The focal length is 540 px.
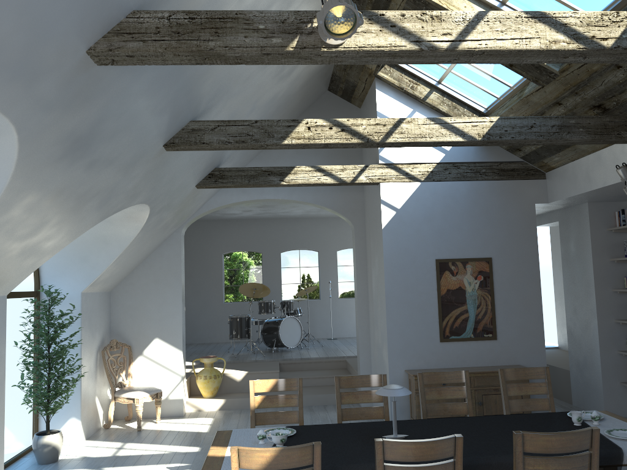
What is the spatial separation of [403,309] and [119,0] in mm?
5064

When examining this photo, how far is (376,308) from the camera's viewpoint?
24.6ft

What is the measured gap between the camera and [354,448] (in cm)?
353

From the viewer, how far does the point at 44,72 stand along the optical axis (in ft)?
9.09

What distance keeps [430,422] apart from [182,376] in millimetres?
4667

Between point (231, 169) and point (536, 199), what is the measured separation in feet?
13.1

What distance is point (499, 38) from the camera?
3062 millimetres

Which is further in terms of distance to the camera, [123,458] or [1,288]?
[123,458]

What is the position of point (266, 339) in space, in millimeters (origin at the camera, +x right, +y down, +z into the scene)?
(-941, 2097, 10908)

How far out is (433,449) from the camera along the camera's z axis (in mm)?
2804

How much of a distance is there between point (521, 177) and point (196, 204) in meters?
4.43

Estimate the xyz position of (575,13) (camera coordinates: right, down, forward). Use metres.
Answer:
(1.50, -1.27, 3.11)

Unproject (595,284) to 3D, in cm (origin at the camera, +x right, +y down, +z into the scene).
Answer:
(366, 65, 705)

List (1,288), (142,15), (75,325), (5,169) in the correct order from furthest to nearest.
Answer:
(75,325), (1,288), (5,169), (142,15)

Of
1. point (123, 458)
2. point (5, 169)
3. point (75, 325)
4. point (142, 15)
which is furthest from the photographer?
point (75, 325)

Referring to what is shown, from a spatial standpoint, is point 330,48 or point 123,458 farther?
point 123,458

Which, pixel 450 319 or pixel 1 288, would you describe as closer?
pixel 1 288

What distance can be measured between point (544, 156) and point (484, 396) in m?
3.03

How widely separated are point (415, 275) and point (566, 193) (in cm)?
209

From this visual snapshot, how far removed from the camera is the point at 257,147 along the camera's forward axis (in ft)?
16.5

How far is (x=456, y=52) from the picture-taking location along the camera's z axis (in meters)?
3.06

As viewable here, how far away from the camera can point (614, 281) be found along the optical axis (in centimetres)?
707

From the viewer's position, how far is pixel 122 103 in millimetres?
3659
